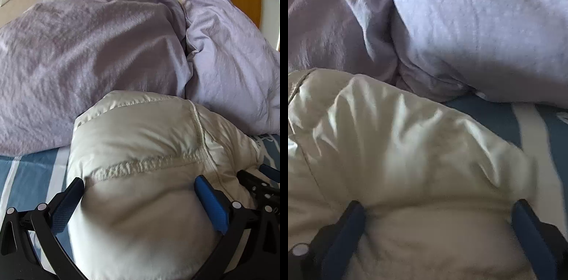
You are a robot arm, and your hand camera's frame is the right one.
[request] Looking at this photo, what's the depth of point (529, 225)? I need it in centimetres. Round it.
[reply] 9 centimetres
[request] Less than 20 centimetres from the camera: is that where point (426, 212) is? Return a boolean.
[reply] true
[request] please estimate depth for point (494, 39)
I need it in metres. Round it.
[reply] 0.18 metres
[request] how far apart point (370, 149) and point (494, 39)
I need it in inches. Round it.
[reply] 6 inches
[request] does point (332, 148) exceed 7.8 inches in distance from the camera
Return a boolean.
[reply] false
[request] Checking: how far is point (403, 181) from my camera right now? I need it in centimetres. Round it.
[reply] 11 centimetres
